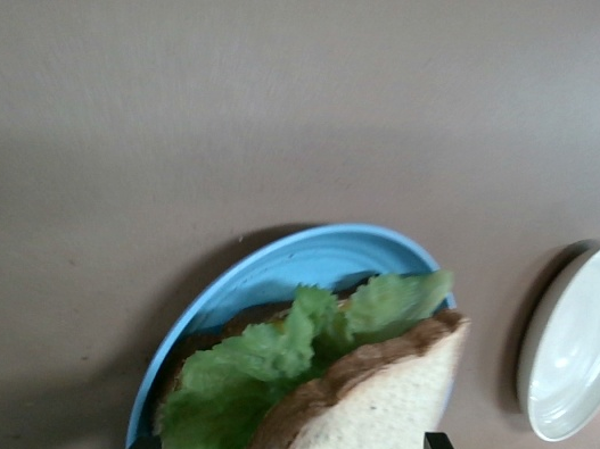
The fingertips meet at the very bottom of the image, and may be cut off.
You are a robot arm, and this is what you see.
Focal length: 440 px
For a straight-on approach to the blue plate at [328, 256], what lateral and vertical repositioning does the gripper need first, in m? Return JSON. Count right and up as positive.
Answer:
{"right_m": 0.013, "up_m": 0.067}
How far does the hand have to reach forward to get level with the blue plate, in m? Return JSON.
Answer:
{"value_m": 0.067}
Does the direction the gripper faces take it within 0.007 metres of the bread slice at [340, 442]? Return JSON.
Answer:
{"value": false}
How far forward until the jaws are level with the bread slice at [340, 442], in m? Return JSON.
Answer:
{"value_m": 0.007}
